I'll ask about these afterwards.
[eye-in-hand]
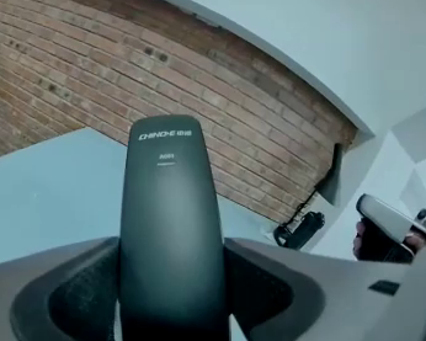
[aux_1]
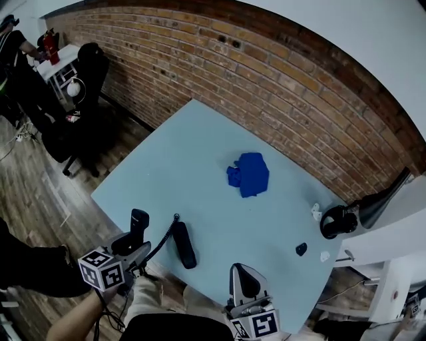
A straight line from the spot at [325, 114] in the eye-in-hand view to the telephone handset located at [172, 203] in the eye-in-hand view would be 41.1 in long.
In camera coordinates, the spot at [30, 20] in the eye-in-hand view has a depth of 17.7 in.
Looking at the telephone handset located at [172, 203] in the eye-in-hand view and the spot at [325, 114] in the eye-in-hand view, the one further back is the spot at [325, 114] in the eye-in-hand view.
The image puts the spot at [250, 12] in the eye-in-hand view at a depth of 22.1 in.
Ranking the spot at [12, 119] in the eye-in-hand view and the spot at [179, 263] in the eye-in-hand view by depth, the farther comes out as the spot at [12, 119] in the eye-in-hand view.
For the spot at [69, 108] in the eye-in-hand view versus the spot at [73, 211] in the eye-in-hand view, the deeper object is the spot at [69, 108] in the eye-in-hand view.
